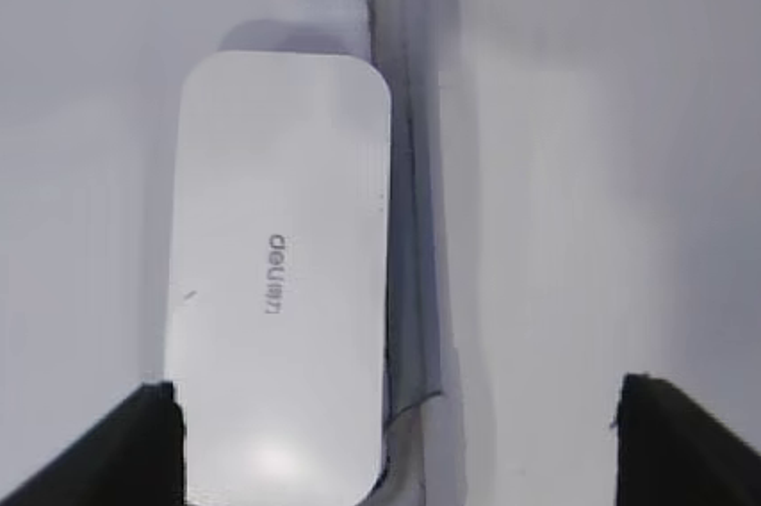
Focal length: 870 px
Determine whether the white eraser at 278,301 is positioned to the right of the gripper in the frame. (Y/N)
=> N
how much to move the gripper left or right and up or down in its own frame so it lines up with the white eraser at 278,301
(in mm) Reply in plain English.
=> To line the gripper up with the white eraser at 278,301 in its own frame, it should move 31 millimeters left and 43 millimeters down.
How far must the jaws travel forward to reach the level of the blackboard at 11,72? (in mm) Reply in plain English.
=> Along the gripper's pointing direction, the blackboard at 11,72 lies ahead of the fingertips by 187 millimeters.
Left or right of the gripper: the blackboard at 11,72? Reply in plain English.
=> Aligning the TCP with the blackboard at 11,72 requires a shift to the left.
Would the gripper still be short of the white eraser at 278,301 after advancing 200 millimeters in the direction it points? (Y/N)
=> N
